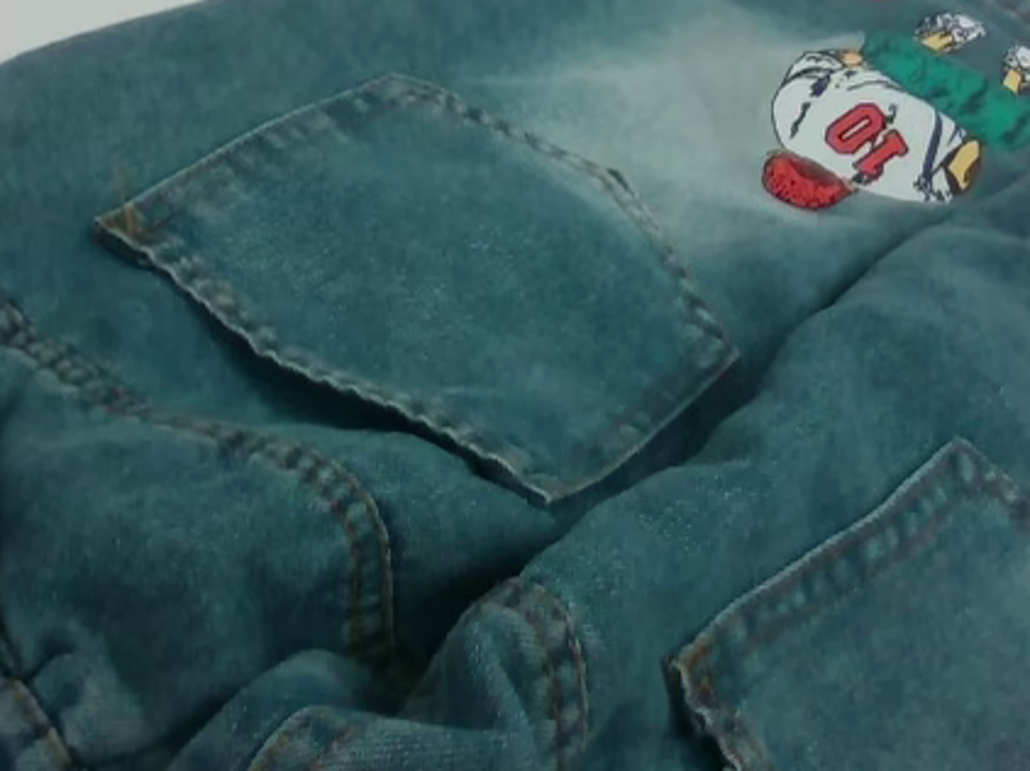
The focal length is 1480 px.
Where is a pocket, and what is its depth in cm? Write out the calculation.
Position in the image: (401, 250)
Endpoints: (214, 153), (696, 396)
Size in pixels = sqrt((696 - 214)^2 + (396 - 153)^2) = 540 px
True size: about 12.0 cm
Depth = focal length * true size / size in pixels = 1480 * 12.0 / 540 = 32.9 cm
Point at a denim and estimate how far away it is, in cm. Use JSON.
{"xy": [406, 481], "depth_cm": 27.1}
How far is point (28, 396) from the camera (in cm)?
27.3
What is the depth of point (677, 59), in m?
0.423
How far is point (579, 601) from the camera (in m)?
0.258
